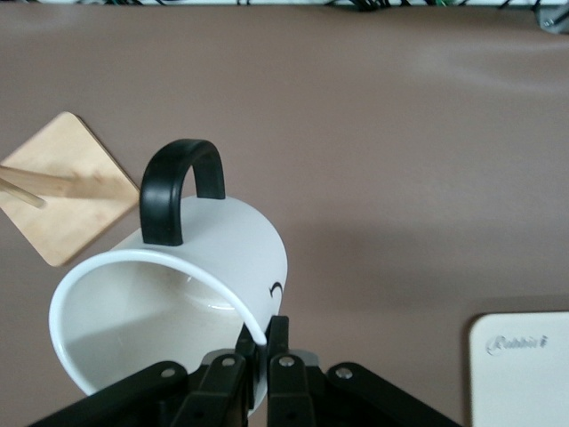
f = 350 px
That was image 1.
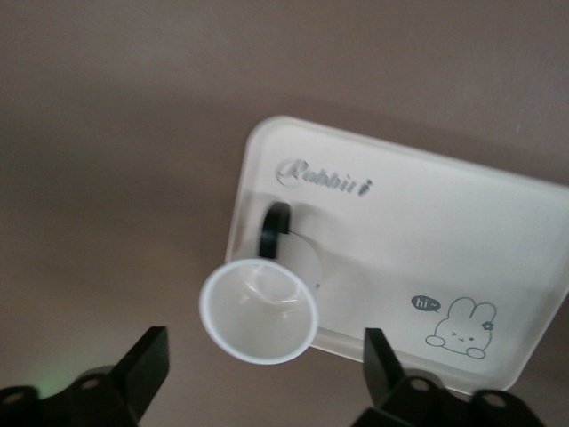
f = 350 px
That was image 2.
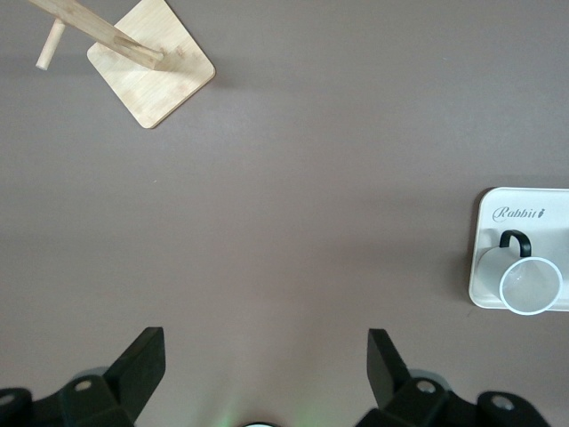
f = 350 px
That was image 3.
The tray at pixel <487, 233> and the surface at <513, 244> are 51mm apart.
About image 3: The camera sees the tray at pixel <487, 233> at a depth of 608mm.
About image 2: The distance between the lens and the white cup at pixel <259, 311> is 339mm.
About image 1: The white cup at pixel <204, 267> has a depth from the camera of 129mm.
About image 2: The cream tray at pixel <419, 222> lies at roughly 315mm from the camera.
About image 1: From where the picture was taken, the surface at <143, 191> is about 131mm away.
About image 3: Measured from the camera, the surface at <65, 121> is 608mm away.
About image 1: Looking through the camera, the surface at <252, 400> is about 131mm away.
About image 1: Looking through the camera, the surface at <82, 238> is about 480mm away.
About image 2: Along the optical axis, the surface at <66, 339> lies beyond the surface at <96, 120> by 97mm.
